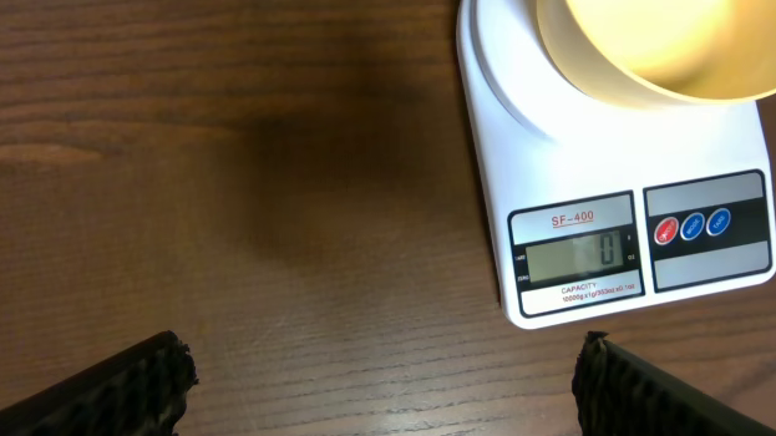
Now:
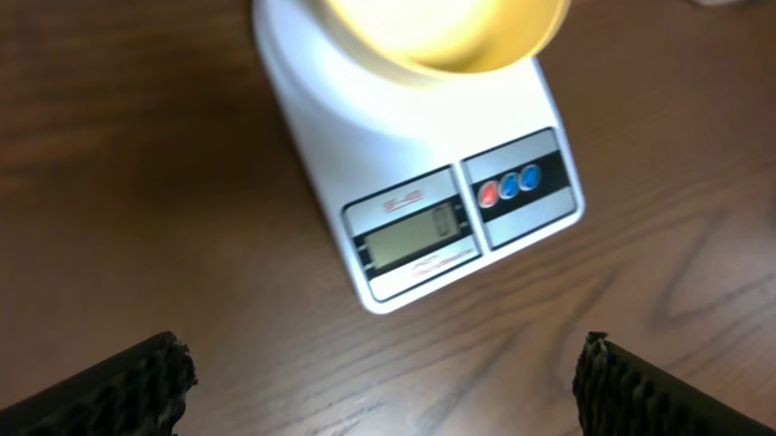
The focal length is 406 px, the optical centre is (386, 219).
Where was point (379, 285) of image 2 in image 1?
[528, 300]
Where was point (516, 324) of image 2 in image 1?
hidden
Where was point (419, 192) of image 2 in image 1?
[591, 213]
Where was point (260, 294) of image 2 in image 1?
[407, 280]
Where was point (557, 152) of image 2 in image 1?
[760, 200]
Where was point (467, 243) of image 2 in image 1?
[631, 278]
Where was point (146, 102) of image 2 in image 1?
[341, 79]
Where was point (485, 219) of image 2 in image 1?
[655, 257]
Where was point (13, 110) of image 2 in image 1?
[235, 70]
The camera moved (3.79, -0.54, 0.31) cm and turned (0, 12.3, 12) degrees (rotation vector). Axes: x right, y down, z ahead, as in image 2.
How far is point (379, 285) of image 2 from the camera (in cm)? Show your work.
In image 1: (528, 300)
Lens distortion: small
With the camera's turn undone = (528, 300) rotated by (0, -12.3, -12) degrees = (449, 275)
Parallax in x = 449 - 379 = 70 px
Pixels from centre = 449 - 386 = 63 px
Depth = (focal length · move right - pixels from centre · move ahead) / parallax = (406 · 3.79 - 63 · 0.31) / 70 = (1538.74 - 19.53) / 70 = 1519.21 / 70 = 21.7 cm
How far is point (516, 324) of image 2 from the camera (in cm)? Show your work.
In image 1: hidden, so can't triangulate
Estimated depth ≈ 24.9 cm
